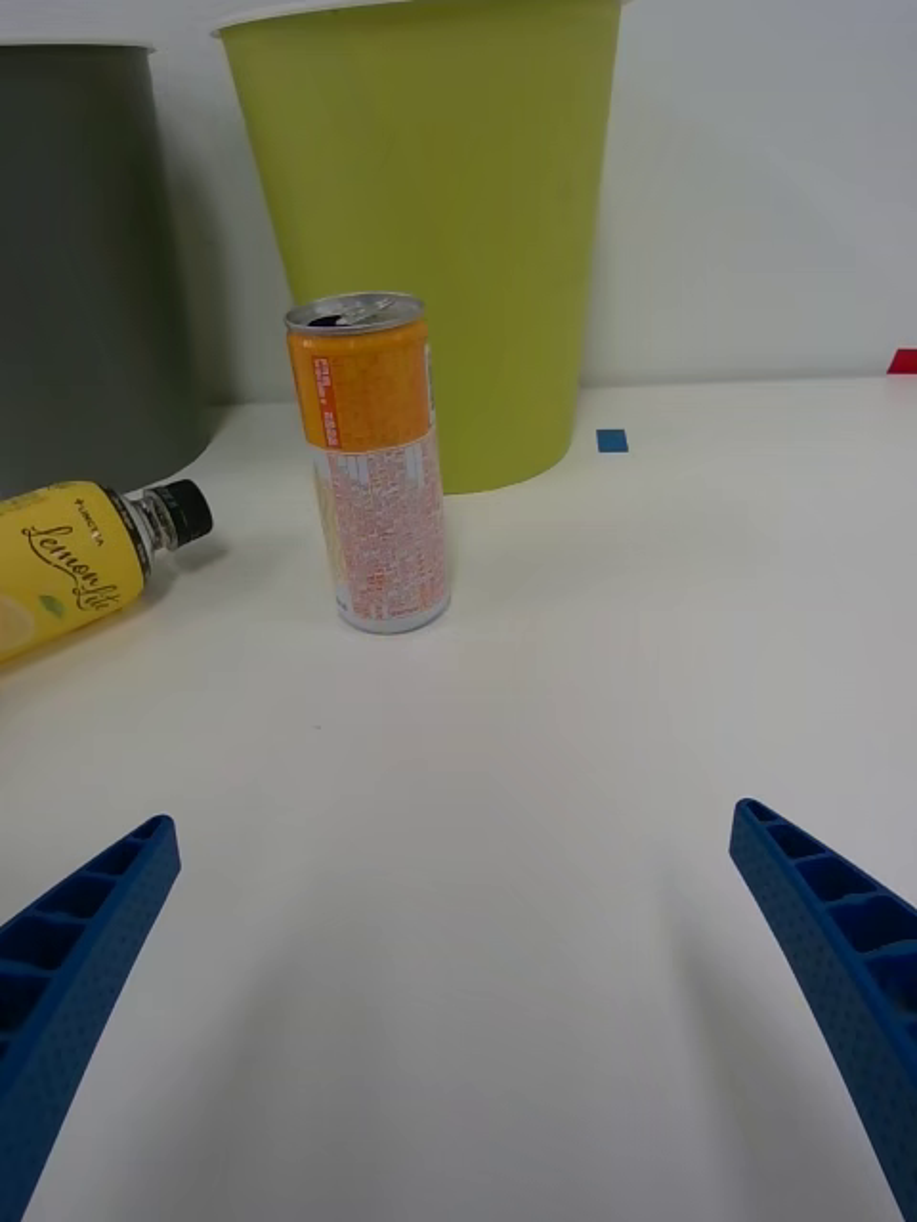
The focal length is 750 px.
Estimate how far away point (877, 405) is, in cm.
51.2
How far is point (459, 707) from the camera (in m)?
0.29
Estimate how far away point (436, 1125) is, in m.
0.17
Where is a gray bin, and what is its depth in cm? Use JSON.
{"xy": [86, 258], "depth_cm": 40.6}
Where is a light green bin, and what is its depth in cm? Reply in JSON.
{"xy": [438, 210], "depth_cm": 34.5}
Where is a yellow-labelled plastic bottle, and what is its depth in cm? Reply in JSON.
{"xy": [86, 558], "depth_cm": 32.4}
